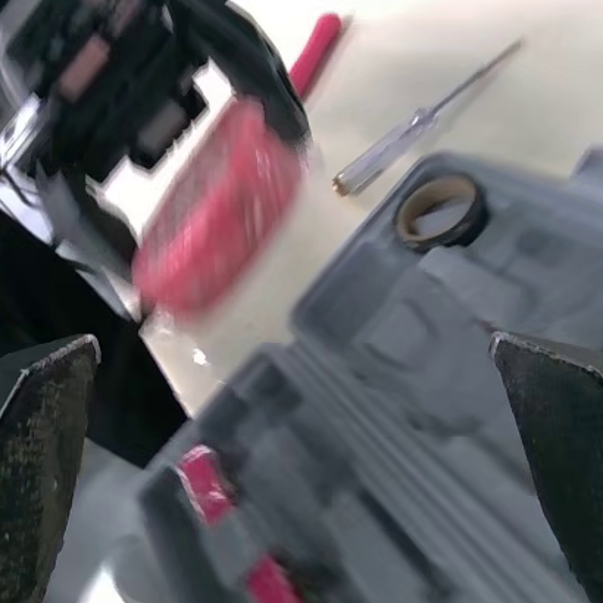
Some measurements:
Prompt: Suppose a toy car drives from the black tape roll straight to the photo's right side. Does it have to cross the middle of the photo?
Response: no

Prompt: Could the gripper sweep through the whole right half of the photo and hit the black tape roll?
Response: yes

